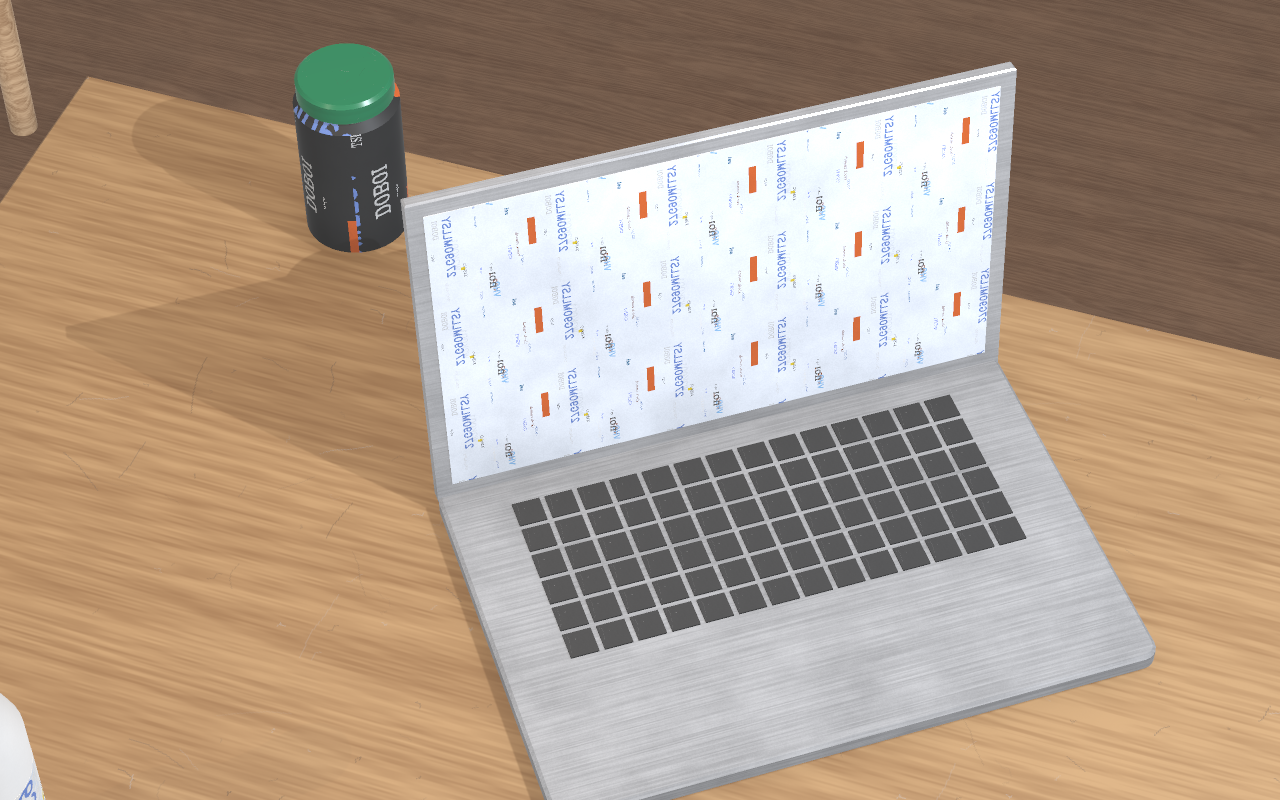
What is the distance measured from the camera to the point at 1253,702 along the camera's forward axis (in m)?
1.498

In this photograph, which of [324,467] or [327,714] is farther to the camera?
[324,467]

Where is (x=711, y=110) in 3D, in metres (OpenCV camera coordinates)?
(0.074, -0.301, 2.936)

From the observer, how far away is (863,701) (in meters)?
1.483

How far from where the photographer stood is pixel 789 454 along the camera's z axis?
1595 mm

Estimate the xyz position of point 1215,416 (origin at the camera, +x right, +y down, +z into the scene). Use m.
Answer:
(0.333, 0.010, 1.632)

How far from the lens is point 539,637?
1.511 metres

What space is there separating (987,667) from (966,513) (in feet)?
0.343

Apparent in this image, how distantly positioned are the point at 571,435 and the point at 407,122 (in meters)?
1.397

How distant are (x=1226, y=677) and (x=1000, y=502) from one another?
0.158m

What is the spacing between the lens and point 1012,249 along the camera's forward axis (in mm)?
2802

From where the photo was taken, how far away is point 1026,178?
2870 millimetres

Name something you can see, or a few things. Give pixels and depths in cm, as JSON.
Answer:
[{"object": "jar", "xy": [350, 147], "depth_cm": 164.5}]

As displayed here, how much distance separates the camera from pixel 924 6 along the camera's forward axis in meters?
3.046

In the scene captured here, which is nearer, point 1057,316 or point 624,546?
point 624,546

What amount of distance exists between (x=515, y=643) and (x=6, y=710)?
0.998 feet

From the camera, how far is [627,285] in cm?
151.7
